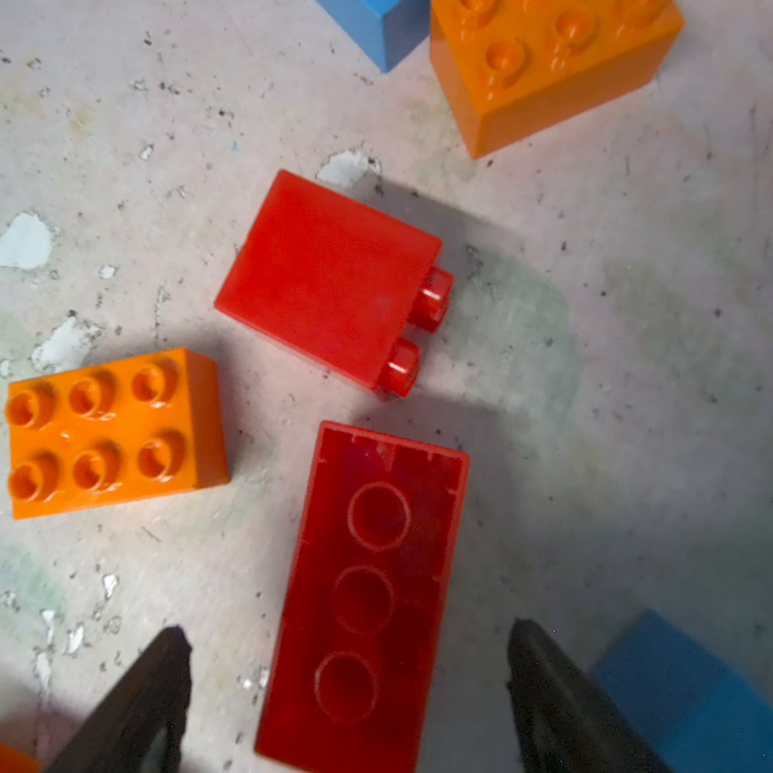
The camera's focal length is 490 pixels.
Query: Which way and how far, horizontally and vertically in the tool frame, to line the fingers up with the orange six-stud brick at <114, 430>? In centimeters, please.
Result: left: 5.4 centimeters and up: 2.3 centimeters
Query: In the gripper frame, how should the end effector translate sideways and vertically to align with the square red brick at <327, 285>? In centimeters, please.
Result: left: 0.3 centimeters and up: 5.7 centimeters
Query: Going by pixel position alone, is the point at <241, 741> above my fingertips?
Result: no
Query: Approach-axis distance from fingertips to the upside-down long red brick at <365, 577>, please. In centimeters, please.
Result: about 1.1 centimeters
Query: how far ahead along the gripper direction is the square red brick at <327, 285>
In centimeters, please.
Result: about 3.4 centimeters
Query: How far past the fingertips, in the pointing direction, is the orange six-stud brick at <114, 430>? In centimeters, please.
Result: about 3.5 centimeters
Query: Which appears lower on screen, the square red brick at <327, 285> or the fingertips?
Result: the fingertips
